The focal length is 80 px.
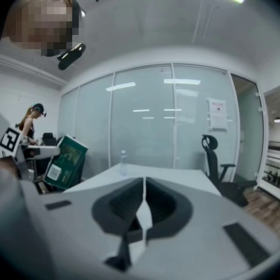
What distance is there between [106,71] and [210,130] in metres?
2.287

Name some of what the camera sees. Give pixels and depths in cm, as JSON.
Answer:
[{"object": "small bottle", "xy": [123, 162], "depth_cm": 72.4}]

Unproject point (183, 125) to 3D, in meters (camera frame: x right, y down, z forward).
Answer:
(0.620, -0.205, 1.062)

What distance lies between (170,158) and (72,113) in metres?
2.474

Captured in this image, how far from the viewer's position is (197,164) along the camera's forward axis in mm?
1017

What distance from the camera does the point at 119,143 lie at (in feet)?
4.476

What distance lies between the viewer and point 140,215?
32.5 cm

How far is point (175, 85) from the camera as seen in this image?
1.062 m

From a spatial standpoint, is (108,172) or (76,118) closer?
(108,172)

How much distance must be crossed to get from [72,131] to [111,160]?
136.1cm

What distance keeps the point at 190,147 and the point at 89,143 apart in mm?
1855

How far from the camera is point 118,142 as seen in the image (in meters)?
1.373

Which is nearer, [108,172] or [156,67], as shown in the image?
[108,172]

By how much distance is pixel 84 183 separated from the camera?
53.0 cm

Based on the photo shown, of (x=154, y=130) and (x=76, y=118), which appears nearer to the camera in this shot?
(x=154, y=130)

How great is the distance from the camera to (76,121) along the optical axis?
67.48 inches

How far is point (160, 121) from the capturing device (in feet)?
3.800

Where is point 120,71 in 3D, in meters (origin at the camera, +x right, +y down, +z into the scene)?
(-0.398, -1.354, 1.331)
